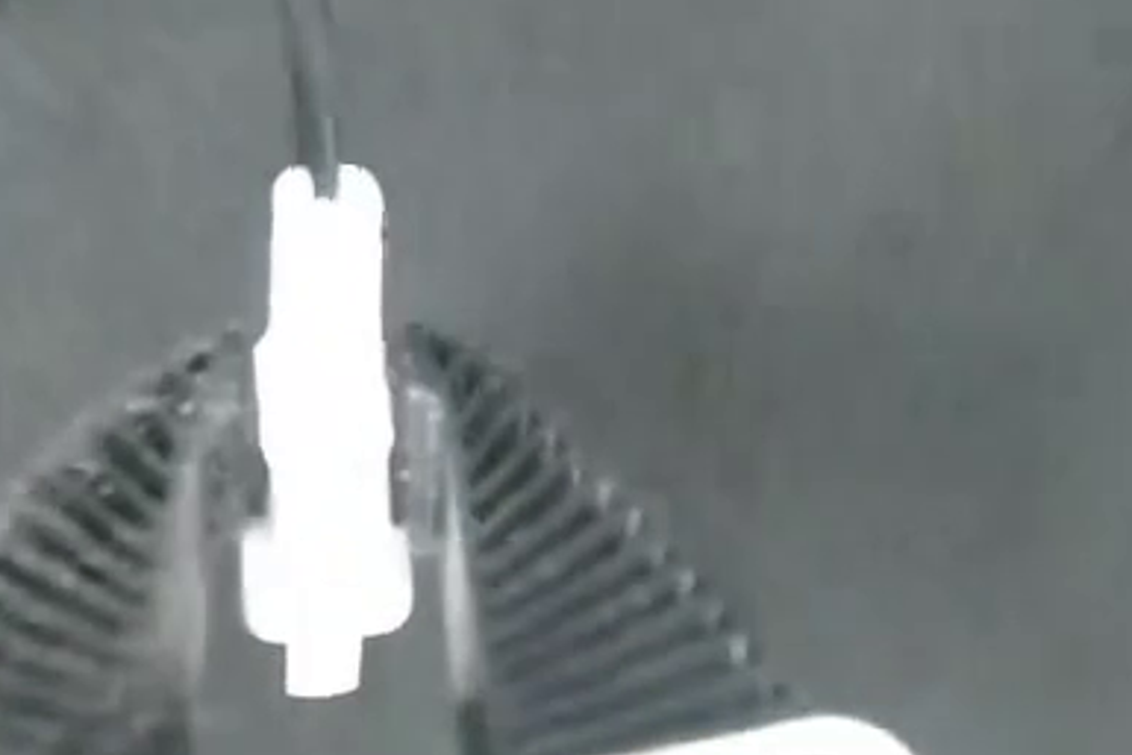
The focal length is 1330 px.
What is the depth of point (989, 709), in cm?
21.6
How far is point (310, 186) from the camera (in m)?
0.13
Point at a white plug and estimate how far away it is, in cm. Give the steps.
Location: (321, 274)
Edges: (327, 198), (327, 694)
Apparent size = 694 - 198 = 496 px
Actual size ~ 4.7 cm
Distance = focal length * actual size / apparent size = 1330 * 4.7 / 496 = 12.6 cm
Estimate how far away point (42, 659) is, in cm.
8.8
